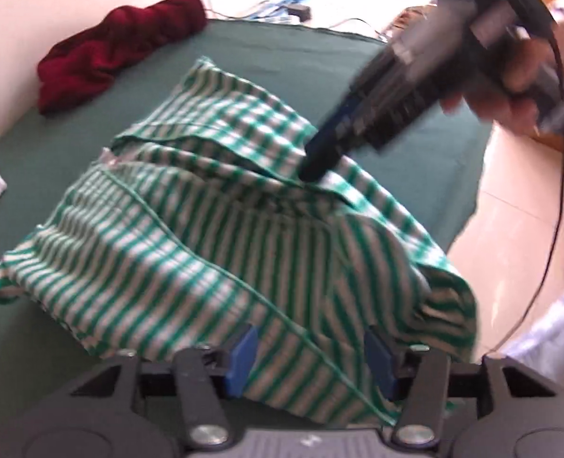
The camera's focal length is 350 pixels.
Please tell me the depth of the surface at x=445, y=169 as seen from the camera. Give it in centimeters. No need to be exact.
31

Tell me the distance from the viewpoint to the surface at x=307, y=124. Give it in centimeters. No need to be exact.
32

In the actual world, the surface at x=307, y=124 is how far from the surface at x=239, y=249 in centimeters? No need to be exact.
14

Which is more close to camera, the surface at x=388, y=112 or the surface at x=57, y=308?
surface at x=388, y=112

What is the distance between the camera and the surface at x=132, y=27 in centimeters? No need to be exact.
52

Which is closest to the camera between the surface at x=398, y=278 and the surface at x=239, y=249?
surface at x=398, y=278

